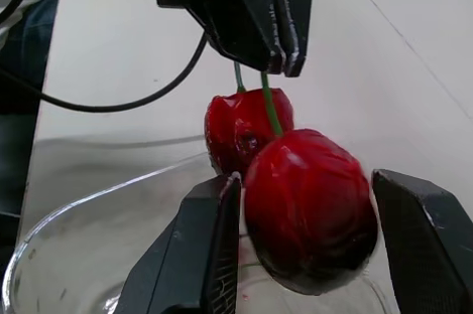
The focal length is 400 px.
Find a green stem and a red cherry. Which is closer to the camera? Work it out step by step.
Green stem: at (273, 118), depth ~ 10.7 cm
Red cherry: at (311, 220), depth ~ 7.5 cm
Comparison: 7.5 < 10.7
Closer: red cherry
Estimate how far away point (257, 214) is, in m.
0.08
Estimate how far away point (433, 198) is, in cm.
7.5
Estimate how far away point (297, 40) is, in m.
0.08
